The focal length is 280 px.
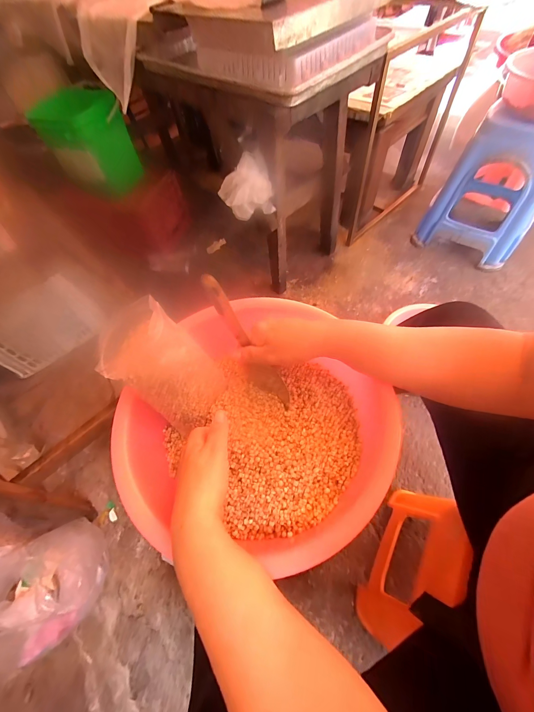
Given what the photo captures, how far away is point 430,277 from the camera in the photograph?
42.69 inches

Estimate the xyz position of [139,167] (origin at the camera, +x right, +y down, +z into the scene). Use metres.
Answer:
(-0.504, -0.744, 1.093)

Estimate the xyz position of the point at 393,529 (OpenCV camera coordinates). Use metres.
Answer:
(0.274, 0.377, 0.603)

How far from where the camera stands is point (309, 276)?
1.145 meters

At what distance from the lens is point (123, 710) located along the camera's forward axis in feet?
1.759

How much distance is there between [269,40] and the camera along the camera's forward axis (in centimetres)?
53.7

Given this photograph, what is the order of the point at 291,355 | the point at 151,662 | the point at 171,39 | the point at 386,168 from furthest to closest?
the point at 386,168
the point at 171,39
the point at 151,662
the point at 291,355

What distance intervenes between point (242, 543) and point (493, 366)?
319mm

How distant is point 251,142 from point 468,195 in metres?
1.100

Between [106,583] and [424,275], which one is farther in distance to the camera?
[424,275]

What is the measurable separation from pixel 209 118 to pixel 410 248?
881mm

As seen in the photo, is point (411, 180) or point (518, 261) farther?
point (411, 180)

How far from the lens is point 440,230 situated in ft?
3.603

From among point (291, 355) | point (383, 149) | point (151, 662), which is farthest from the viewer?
point (383, 149)

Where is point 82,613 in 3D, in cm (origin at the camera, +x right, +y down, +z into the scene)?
(-39.6, 55.4, 59.7)

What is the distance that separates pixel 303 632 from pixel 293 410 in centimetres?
21.2

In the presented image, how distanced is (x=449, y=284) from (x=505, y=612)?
1.072m

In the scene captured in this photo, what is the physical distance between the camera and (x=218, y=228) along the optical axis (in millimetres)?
1257

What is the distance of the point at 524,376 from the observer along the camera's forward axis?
26.3 cm

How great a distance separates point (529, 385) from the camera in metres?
0.262

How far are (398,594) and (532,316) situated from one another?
3.474 feet

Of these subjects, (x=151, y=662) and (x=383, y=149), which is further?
(x=383, y=149)

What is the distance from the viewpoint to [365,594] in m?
0.571
